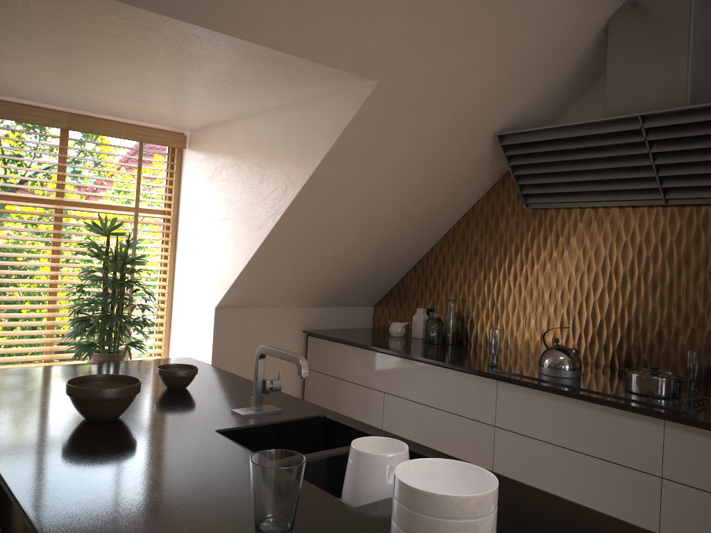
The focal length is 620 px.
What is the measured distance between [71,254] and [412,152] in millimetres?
2186

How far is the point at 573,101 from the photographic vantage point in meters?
3.30

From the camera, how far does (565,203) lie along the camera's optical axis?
3.26m

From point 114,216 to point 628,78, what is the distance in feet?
10.0

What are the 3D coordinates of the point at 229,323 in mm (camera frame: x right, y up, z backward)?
(-759, -502, -3704)

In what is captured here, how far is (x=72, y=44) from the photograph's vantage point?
2.39 m

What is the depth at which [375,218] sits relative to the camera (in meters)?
3.50

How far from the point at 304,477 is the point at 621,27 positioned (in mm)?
2429

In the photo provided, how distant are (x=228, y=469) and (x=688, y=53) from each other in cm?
244

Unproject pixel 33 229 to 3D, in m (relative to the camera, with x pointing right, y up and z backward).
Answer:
(-1.85, 0.06, -3.53)

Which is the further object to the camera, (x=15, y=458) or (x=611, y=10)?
(x=611, y=10)

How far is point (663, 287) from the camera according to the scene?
290 centimetres

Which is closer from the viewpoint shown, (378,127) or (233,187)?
(378,127)

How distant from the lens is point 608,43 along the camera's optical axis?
286 cm

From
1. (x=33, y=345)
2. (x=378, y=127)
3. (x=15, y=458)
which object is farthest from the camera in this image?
(x=33, y=345)

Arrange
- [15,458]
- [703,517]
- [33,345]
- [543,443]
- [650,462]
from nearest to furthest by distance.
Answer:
[15,458], [703,517], [650,462], [543,443], [33,345]

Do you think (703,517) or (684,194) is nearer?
(703,517)

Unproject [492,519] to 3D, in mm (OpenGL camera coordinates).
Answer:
(228, -464, -1022)

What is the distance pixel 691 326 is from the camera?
2.79 m

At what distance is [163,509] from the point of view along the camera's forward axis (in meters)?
1.21

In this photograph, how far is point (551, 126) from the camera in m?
3.00

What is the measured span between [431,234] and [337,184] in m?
1.01

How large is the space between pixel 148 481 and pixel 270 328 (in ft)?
8.35
